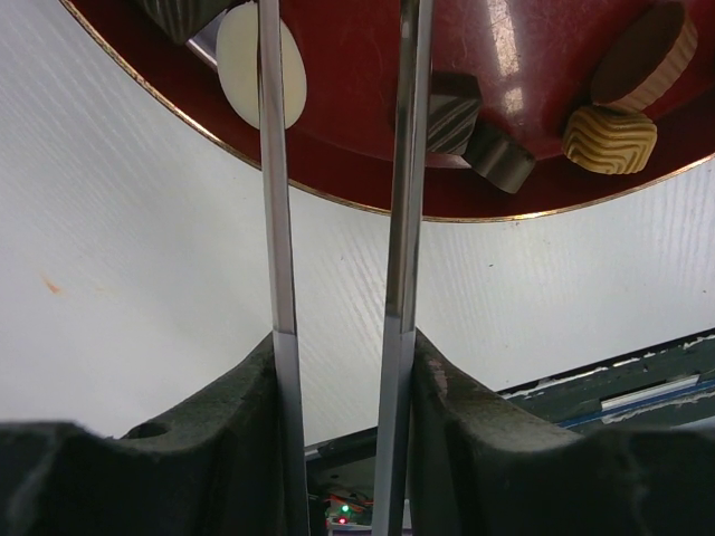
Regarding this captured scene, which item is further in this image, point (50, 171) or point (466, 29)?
point (50, 171)

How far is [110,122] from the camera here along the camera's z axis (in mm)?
177

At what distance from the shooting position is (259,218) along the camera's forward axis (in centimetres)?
21.4

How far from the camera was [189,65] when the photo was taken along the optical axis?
15.3cm

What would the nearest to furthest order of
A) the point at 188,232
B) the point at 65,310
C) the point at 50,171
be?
the point at 50,171 → the point at 188,232 → the point at 65,310

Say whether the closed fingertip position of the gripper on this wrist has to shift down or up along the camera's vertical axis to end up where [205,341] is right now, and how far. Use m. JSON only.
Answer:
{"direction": "down", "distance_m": 0.021}

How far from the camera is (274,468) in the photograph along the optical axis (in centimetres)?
10.2

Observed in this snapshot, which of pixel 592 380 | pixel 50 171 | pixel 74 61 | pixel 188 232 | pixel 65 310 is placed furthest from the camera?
pixel 592 380

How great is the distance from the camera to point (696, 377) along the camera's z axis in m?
0.349

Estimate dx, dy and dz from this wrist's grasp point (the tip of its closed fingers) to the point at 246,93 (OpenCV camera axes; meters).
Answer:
(-0.032, -0.075, 0.005)

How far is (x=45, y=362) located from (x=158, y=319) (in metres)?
0.073

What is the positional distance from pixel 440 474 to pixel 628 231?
0.212 meters

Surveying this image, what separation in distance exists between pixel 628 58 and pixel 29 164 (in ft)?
0.735

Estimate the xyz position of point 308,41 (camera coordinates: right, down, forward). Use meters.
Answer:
(-0.017, -0.077, 0.164)

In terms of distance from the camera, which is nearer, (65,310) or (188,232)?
(188,232)

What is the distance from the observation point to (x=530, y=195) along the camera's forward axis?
0.197 meters

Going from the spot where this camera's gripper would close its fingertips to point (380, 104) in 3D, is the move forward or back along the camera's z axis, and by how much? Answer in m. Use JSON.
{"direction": "forward", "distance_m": 0.032}

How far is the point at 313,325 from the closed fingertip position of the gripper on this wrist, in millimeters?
119

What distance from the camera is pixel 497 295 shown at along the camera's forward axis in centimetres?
26.5

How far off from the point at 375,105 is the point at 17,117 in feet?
0.428

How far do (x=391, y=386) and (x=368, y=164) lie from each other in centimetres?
10.6

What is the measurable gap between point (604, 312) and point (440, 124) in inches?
7.12

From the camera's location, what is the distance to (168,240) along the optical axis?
217mm

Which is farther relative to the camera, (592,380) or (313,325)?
(592,380)

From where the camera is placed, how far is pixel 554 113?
0.191 metres

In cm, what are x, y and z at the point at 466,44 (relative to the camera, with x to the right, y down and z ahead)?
(3.8, -7.9, 17.0)

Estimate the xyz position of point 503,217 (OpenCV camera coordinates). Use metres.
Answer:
(0.058, -0.020, 0.192)
